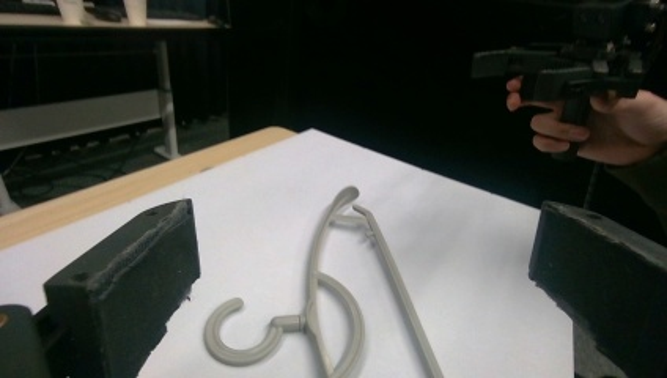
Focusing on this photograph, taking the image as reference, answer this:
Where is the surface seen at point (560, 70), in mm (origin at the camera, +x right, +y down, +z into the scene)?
(195, -102, 291)

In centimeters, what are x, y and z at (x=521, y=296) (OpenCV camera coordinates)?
(21.1, 12.1, 38.1)

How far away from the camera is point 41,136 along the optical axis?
4.775 feet

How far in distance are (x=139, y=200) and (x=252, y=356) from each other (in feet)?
0.895

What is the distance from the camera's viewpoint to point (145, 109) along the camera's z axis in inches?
68.03

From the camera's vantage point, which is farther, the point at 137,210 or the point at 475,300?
the point at 137,210

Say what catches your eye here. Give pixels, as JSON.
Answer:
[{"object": "hanger", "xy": [331, 290]}]

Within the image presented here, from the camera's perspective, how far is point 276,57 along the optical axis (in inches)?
56.55

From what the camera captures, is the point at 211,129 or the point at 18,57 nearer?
the point at 18,57

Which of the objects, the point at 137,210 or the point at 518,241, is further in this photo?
the point at 518,241

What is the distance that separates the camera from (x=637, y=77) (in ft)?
0.917

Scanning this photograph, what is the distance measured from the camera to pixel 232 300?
1.054 feet

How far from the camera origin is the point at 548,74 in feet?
0.931

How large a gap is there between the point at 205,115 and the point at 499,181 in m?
2.042

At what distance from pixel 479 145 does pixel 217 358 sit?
97.3 cm

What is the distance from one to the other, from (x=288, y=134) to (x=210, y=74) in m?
1.863

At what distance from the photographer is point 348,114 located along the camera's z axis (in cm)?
131.7

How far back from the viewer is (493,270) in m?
0.415
